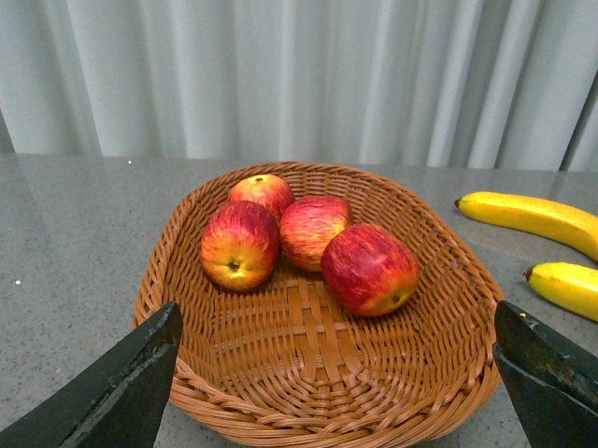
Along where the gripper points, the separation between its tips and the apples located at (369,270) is 136 millimetres.
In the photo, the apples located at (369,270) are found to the right of the gripper.
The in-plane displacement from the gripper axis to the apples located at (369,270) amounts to 41 millimetres to the right and 87 millimetres down.
